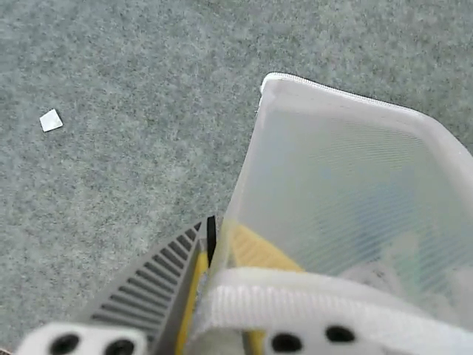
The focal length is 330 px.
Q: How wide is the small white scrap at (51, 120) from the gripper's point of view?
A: ~15 mm.
